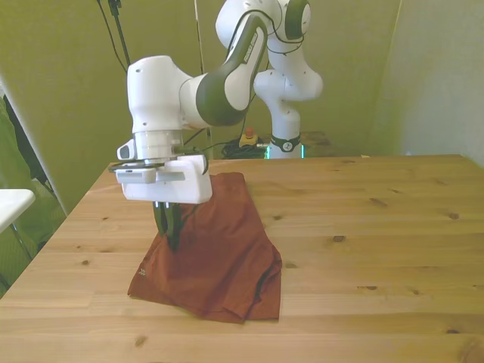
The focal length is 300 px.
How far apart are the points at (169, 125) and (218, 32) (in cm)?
27.4
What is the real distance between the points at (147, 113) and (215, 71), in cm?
13.4
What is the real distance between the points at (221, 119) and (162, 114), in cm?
10.1
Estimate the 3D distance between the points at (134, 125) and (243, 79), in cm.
20.5
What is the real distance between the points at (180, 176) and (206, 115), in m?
0.114
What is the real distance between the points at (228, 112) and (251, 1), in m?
0.299
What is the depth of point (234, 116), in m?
0.508
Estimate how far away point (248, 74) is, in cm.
53.7
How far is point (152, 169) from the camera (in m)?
0.535
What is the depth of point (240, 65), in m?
0.523
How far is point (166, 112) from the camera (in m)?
0.503
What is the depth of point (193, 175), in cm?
48.5
